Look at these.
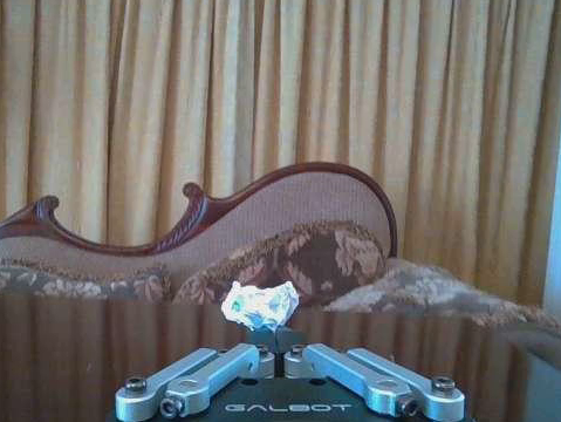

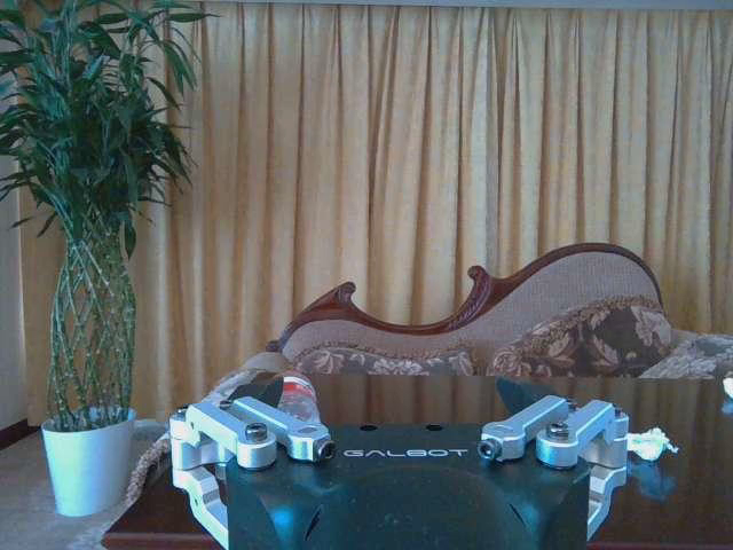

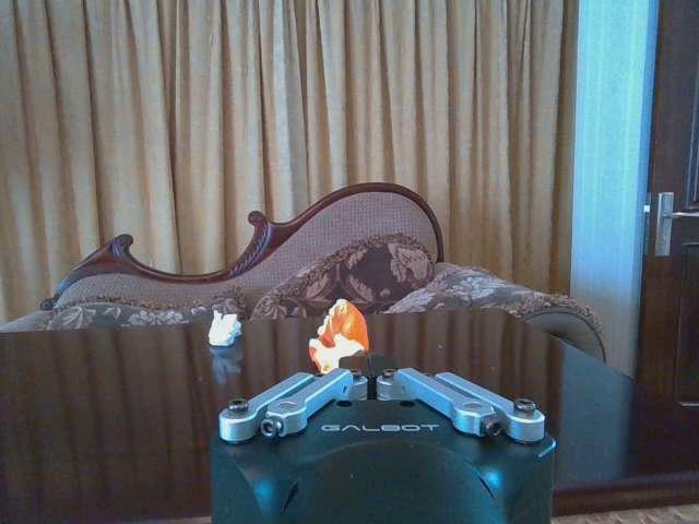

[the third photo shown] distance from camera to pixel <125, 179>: 2.27 meters
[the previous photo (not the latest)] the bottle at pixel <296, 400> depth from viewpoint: 0.46 meters
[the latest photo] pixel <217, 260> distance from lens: 2.36 meters
